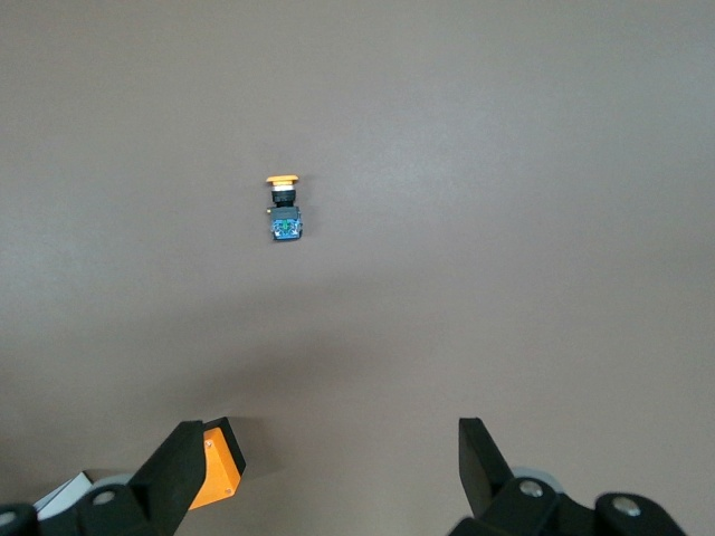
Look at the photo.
true distance the spot at <350, 175> to the spot at <442, 180>:
117 mm
estimated depth of the spot at <411, 261>:
557 mm
camera range to the spot at <350, 175>:
544 mm
the spot at <308, 240> depth estimate:
552 mm
true distance the spot at <411, 261> to the spot at <597, 120>:
294 mm
the spot at <597, 120> distance from lens:
540 mm
the spot at <220, 383> depth from viewpoint:
572 mm
